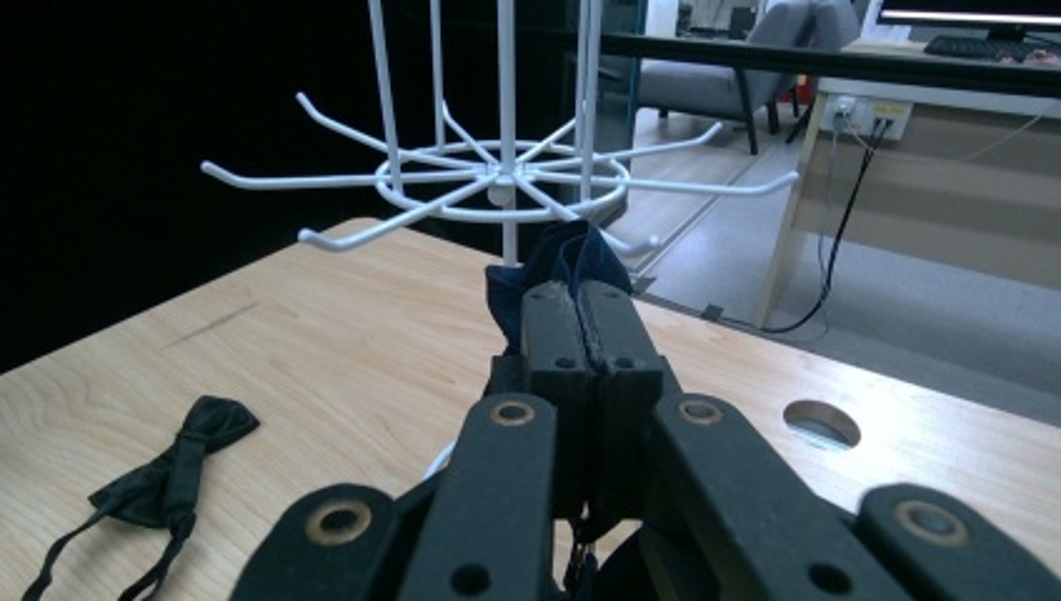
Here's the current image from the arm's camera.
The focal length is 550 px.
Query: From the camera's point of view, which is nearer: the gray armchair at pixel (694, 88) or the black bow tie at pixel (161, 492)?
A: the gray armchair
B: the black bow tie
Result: B
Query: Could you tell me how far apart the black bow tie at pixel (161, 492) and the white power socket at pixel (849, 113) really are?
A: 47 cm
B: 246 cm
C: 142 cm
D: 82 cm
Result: C
